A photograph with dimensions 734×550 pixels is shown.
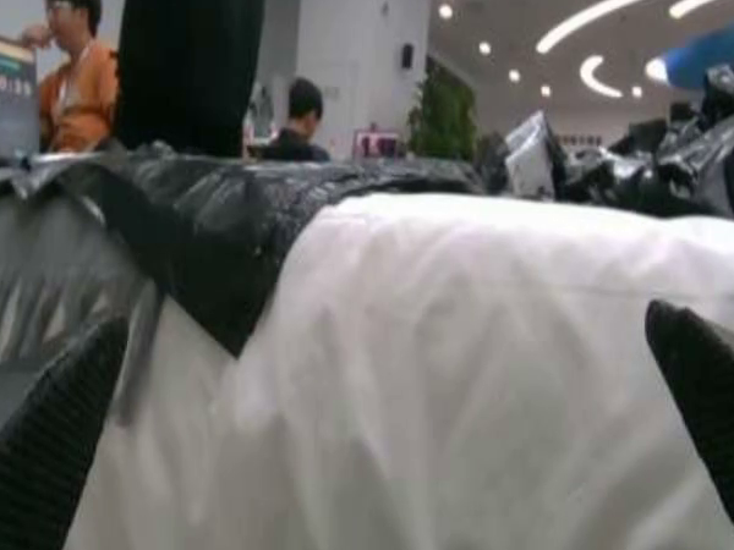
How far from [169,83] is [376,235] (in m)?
0.949

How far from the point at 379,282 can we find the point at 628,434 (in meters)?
0.151

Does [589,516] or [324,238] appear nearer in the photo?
[589,516]

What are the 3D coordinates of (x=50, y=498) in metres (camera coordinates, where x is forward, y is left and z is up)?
(0.091, 0.050, -0.027)

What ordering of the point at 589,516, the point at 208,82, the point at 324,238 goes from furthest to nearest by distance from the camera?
the point at 208,82
the point at 324,238
the point at 589,516

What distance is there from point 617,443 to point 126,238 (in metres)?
0.363

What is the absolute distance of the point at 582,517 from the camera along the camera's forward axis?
0.294 m

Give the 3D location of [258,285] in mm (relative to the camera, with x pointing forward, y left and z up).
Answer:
(406, 75, -5)

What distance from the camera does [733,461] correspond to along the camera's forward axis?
103 mm

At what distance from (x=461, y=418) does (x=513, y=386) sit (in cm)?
3.1

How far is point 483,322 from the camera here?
336mm

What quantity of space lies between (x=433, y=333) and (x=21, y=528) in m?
0.278

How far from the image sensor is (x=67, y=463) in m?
0.096

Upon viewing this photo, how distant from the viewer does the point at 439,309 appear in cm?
34.8

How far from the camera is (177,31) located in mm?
1185

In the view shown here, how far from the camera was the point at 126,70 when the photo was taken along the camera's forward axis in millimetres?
1205

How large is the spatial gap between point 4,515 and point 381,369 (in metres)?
0.284

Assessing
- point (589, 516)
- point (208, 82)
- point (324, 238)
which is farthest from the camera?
point (208, 82)

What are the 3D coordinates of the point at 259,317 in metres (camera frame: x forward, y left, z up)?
(0.404, 0.073, -0.021)

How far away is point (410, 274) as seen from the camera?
0.362 m

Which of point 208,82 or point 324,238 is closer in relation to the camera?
point 324,238

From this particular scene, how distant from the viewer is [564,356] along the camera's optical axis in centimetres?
31.4

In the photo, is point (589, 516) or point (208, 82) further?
point (208, 82)
